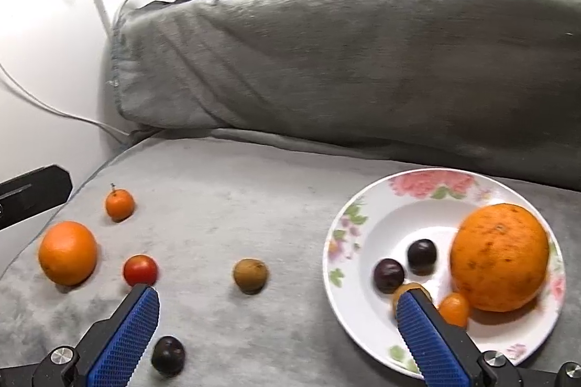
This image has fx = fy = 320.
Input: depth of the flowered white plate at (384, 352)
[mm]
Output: roughly 160 mm
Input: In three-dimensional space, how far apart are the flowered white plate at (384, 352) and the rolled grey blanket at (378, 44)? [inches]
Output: roughly 9.4 in
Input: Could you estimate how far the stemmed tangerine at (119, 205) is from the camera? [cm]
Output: roughly 34.8 cm
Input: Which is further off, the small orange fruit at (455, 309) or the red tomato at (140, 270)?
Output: the red tomato
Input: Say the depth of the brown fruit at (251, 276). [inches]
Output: roughly 9.4 in
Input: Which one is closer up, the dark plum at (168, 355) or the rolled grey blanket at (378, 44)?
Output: the dark plum
